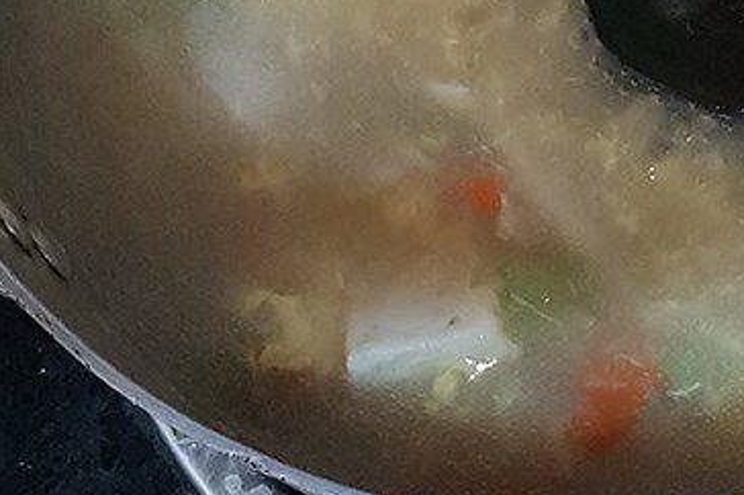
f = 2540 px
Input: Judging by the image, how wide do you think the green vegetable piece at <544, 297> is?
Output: 1.5 centimetres
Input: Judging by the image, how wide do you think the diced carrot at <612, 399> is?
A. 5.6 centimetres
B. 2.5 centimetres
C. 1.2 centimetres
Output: C
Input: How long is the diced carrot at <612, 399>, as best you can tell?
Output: 1.7 centimetres
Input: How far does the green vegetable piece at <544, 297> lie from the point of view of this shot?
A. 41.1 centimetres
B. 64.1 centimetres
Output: A
